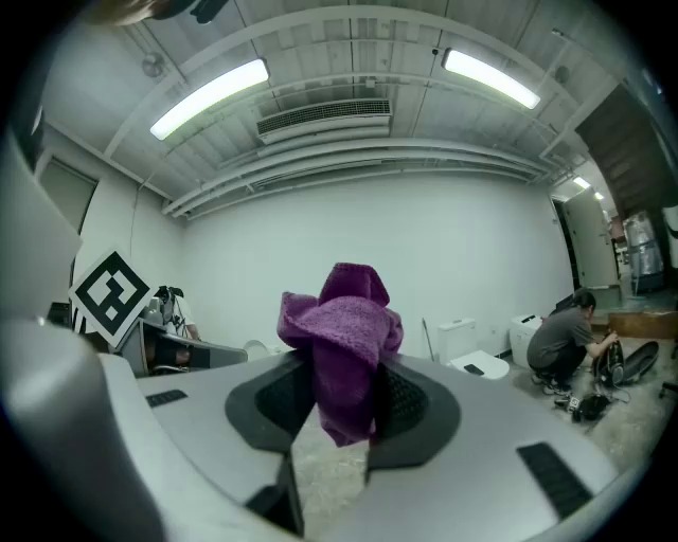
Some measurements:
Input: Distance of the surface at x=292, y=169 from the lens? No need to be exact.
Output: 6 feet.
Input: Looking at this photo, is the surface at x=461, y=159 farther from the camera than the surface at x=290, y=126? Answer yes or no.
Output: Yes.
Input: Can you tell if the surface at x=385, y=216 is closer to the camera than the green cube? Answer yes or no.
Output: There isn't a green cube in this view.
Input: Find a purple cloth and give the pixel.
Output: x=342, y=328
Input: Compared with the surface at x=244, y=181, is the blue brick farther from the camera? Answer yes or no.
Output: I can't see the blue brick here.
